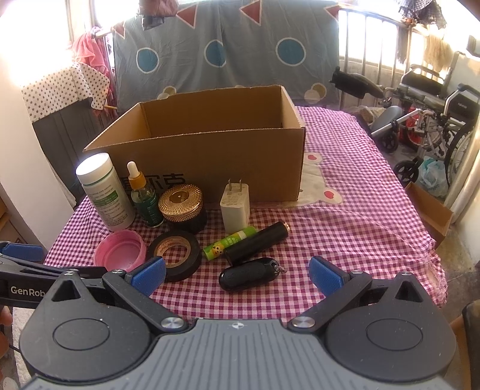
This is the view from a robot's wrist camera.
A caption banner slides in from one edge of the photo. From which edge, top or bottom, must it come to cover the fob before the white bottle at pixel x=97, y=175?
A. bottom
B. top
A

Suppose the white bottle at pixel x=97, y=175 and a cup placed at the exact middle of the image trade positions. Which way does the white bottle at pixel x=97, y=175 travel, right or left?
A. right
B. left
A

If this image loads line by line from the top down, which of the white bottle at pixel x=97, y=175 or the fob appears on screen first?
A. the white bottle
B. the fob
A

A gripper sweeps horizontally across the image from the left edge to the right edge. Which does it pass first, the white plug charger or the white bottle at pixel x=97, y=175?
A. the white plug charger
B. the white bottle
B

